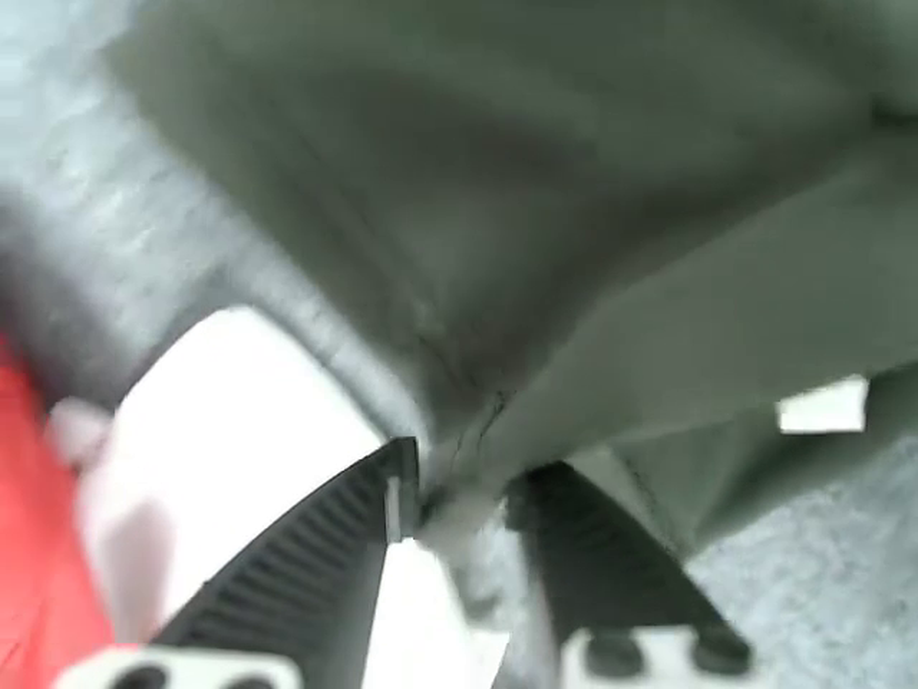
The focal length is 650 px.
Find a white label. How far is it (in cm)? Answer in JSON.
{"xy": [824, 405], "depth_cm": 14.2}
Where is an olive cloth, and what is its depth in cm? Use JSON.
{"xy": [575, 217], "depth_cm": 13.9}
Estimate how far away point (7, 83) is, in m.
0.130
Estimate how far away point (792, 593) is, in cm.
17.5
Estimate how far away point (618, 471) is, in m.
0.148
